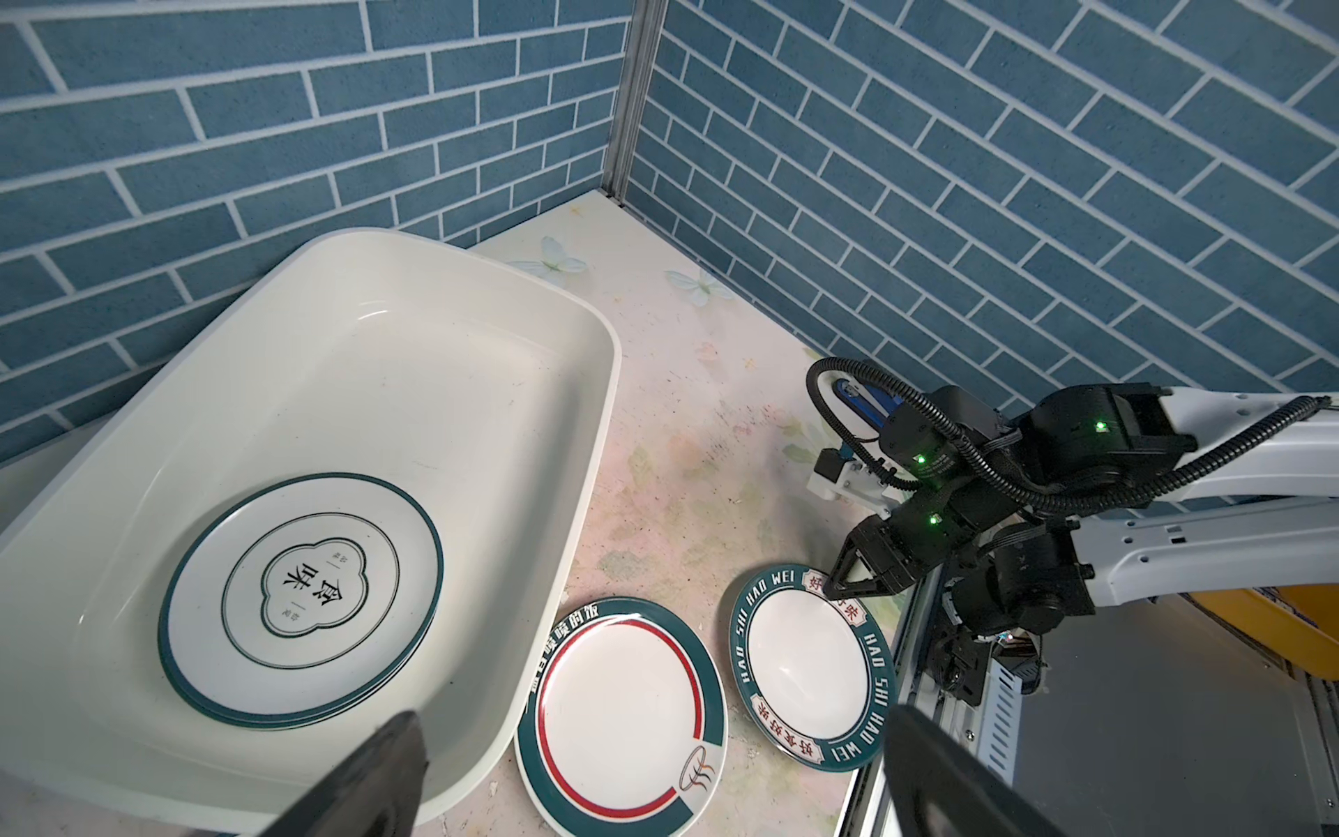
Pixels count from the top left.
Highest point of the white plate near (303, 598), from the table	0.035 metres
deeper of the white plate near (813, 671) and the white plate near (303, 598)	The white plate near (813, 671)
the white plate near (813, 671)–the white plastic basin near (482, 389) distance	0.447 metres
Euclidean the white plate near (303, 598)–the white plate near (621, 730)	0.271 metres
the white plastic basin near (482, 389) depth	0.522 metres
